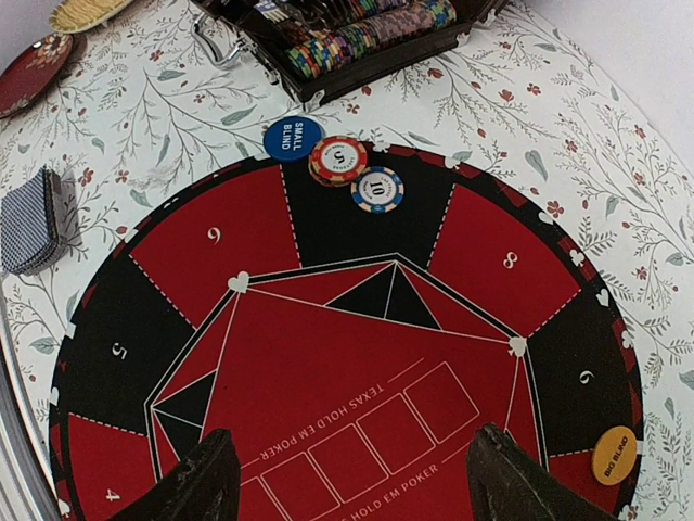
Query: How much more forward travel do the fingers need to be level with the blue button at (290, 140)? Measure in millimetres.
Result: 239 mm
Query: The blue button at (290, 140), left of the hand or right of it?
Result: left
